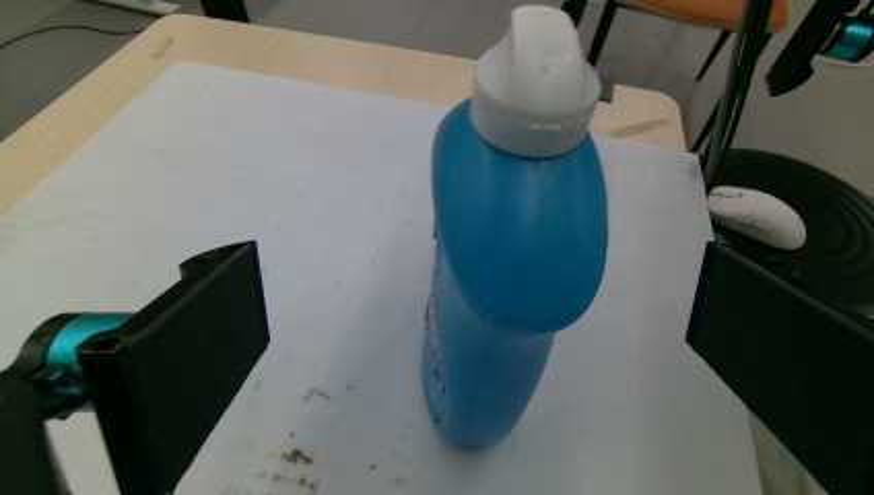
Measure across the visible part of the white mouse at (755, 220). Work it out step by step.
Physical size ≈ 5.5 cm
Edge pixels: (749, 236), (766, 194)
Size in the image = √((766 - 749)² + (236 - 194)²) = 45 px
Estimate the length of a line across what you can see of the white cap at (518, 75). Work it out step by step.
Physical size ≈ 3.1 cm
Edge pixels: (478, 62), (594, 100)
Size in the image = √((594 - 478)² + (100 - 62)²) = 122 px
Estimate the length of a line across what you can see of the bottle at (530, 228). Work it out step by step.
Physical size ≈ 4.8 cm
Edge pixels: (435, 223), (606, 232)
Size in the image = √((606 - 435)² + (232 - 223)²) = 171 px
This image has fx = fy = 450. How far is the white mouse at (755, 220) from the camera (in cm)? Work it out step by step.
Distance = focal length · physical size / size in the image = 450 · 5.5 / 45 = 55.0 cm
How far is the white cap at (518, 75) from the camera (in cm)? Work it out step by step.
Distance = focal length · physical size / size in the image = 450 · 3.1 / 122 = 11.4 cm
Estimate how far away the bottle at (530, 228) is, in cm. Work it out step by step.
Distance = focal length · physical size / size in the image = 450 · 4.8 / 171 = 12.6 cm
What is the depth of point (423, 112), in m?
0.409
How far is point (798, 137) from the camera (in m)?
1.455
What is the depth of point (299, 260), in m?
0.304
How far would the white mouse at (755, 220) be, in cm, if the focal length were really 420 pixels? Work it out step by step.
Distance = focal length · physical size / size in the image = 420 · 5.5 / 45 = 51.3 cm
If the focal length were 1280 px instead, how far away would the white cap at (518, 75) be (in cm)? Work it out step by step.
Distance = focal length · physical size / size in the image = 1280 · 3.1 / 122 = 32.5 cm
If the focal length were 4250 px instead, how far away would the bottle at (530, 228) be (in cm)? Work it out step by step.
Distance = focal length · physical size / size in the image = 4250 · 4.8 / 171 = 119.3 cm
